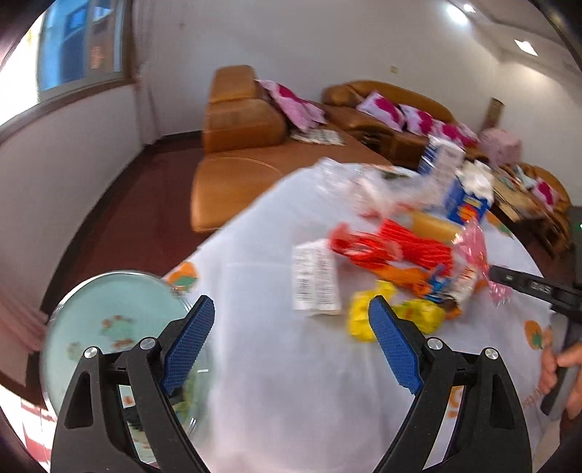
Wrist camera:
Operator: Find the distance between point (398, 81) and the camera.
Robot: It's roughly 219.1 cm from the lens.
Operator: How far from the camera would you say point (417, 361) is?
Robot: I'd say 6.5 cm.
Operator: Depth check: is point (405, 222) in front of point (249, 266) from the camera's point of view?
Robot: No.
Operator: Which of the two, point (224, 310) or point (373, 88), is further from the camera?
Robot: Point (373, 88) is the farther one.
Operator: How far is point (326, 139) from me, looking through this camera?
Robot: It's about 128.8 cm away.
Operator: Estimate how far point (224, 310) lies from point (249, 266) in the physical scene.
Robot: Just about 5.3 cm.
